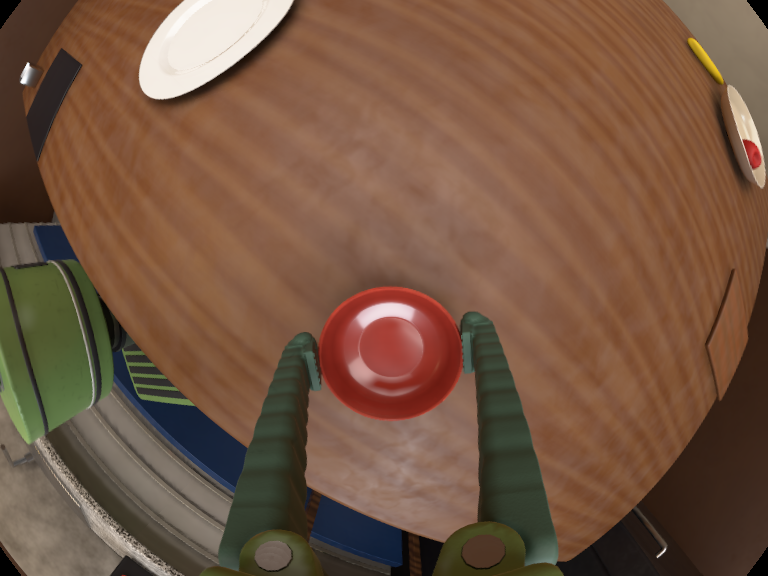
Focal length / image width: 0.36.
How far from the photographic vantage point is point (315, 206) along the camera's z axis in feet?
0.875

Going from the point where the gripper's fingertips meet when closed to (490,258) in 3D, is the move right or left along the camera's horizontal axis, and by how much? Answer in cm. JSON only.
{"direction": "right", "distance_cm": 10.4}

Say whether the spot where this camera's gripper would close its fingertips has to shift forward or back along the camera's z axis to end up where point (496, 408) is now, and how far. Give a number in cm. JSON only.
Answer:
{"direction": "back", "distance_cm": 13.3}

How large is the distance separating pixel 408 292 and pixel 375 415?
114 mm

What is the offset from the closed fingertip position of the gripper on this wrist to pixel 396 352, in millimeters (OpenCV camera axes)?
(7, 10, 19)

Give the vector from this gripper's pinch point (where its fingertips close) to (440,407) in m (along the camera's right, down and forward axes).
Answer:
(0.060, 0.087, 0.065)

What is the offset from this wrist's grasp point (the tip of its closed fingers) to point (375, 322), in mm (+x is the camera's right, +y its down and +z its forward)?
(-12, -18, 16)

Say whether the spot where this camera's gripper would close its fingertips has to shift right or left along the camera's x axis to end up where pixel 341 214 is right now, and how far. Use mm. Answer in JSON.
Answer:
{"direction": "left", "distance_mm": 47}

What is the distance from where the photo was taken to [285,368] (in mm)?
166

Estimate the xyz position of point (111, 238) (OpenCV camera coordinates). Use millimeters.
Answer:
(-417, -76, 276)

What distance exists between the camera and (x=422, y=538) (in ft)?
3.400

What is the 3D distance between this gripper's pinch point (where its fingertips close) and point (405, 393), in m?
0.055

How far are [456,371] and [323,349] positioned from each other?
0.112m

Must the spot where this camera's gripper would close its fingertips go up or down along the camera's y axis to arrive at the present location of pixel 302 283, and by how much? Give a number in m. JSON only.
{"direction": "up", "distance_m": 0.053}

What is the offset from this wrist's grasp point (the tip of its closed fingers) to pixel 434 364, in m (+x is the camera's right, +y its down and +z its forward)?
(0.041, 0.020, 0.015)

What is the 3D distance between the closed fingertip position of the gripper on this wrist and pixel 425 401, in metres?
0.061

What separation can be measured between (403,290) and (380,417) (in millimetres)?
115

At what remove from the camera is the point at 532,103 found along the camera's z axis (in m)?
0.242

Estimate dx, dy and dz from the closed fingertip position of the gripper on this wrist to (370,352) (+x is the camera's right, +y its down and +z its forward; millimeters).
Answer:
(-17, 10, 20)

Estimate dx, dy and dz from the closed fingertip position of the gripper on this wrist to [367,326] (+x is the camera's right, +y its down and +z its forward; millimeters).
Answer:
(-19, -15, 17)
